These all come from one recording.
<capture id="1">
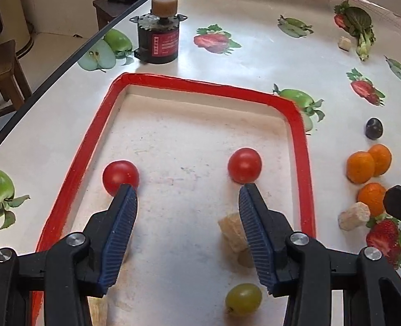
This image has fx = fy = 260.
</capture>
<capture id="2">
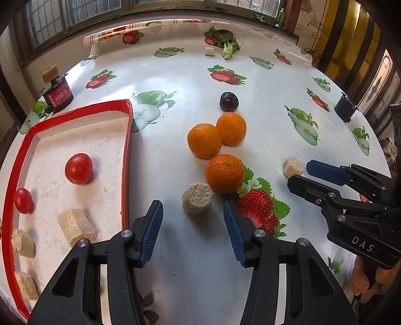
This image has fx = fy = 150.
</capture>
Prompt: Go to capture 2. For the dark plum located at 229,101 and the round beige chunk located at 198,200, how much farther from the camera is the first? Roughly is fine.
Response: 75 mm

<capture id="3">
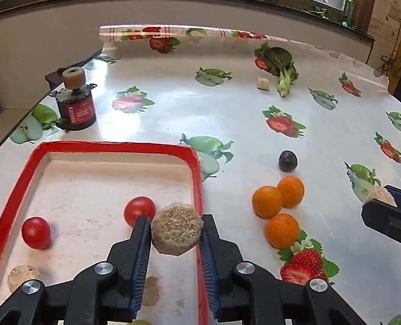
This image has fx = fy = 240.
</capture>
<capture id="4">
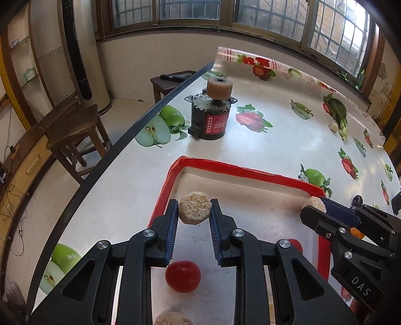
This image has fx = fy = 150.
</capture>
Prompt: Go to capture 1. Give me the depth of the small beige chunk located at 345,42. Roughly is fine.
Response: 407 mm

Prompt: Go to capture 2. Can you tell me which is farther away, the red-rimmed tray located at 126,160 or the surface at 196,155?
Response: the surface at 196,155

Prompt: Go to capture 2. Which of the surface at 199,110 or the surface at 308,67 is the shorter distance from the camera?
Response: the surface at 199,110

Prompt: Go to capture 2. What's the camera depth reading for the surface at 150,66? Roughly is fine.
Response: 277 mm

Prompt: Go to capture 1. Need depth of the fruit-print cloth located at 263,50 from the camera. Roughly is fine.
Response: 374 mm

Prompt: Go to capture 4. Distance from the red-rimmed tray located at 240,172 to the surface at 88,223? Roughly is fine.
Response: 185 mm

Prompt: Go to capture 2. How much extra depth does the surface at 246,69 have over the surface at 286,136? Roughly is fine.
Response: 103 mm

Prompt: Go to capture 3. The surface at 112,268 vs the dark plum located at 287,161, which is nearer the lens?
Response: the surface at 112,268

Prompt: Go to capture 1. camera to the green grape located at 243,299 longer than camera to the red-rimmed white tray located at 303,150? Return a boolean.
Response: false

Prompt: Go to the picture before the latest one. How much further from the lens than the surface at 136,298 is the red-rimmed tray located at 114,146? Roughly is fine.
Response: 210 mm

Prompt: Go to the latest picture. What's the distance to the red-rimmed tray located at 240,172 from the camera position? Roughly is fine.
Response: 171 mm

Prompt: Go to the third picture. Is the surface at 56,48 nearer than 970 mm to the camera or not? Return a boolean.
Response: false

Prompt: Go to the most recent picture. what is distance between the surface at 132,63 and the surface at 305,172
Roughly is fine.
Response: 1687 mm

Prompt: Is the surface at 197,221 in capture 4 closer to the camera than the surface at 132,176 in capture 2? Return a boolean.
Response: true

